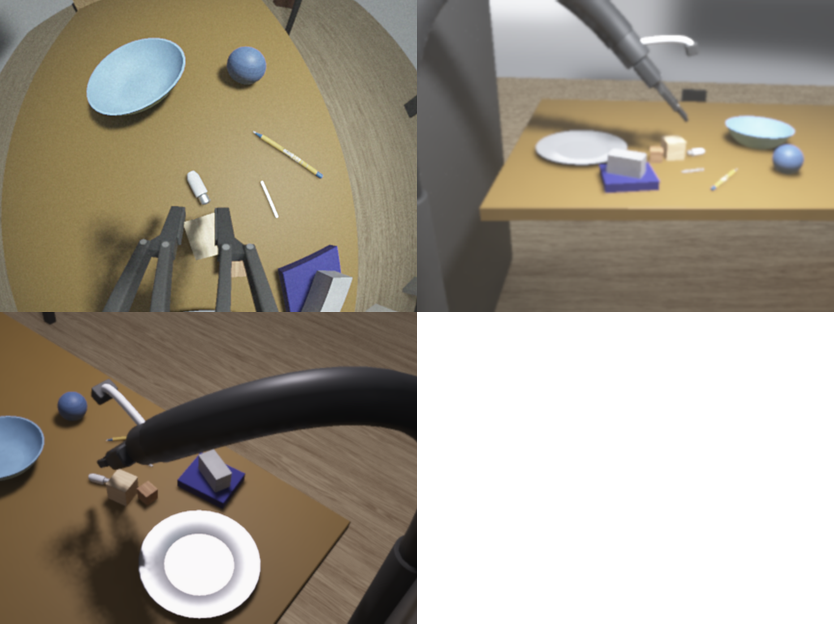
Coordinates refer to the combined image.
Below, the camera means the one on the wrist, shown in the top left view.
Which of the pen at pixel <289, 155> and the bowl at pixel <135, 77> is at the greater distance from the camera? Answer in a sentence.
Of the pen at pixel <289, 155> and the bowl at pixel <135, 77>, the more distant from the viewpoint is the bowl.
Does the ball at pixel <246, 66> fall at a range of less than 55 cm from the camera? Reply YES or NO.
YES
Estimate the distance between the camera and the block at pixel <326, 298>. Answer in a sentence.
In camera coordinates, the block at pixel <326, 298> has a depth of 13.4 cm.
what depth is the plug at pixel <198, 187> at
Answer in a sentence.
From the viewpoint of this photo, the plug at pixel <198, 187> is 22.8 cm away.
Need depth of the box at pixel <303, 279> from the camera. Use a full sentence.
The camera's distance to the box at pixel <303, 279> comes out to 17.9 cm.
